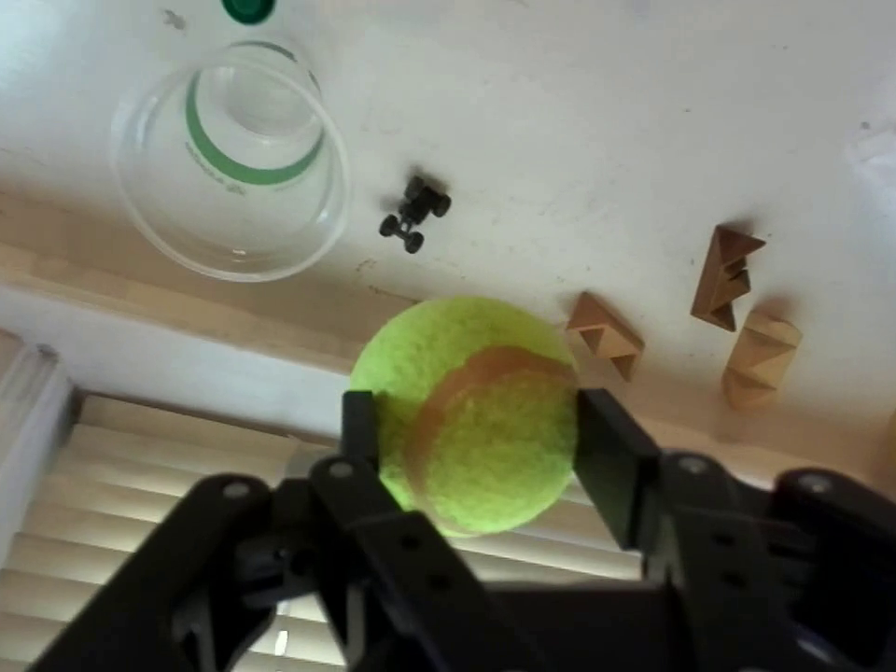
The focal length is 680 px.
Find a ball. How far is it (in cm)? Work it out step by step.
Location: (464, 365)
Opposite edges: (436, 299), (512, 527)
Apparent size = √((512 - 436)² + (527 - 299)²) = 240 px
True size ≈ 5.8 cm
Distance from the camera = focal length · true size / apparent size = 680 · 5.8 / 240 = 16.4 cm
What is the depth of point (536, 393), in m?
0.156
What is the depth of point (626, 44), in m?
0.333
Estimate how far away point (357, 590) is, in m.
0.101
